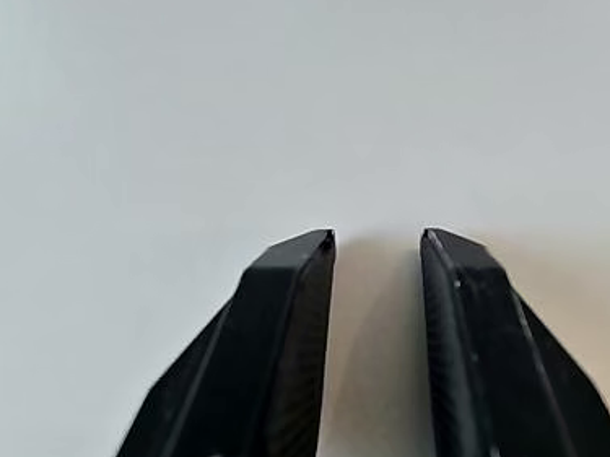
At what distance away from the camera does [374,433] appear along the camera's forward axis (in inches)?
3.36

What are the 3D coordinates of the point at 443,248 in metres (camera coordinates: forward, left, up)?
(0.077, -0.022, -0.003)

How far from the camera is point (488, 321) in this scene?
0.062 metres

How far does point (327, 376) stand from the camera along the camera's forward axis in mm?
93

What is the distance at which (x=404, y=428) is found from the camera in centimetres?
8.5

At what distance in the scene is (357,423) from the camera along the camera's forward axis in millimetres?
87

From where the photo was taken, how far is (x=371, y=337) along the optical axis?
0.311 feet

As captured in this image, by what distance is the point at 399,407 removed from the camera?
8.7 centimetres

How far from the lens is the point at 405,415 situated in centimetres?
8.6

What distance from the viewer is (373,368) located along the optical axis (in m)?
0.092
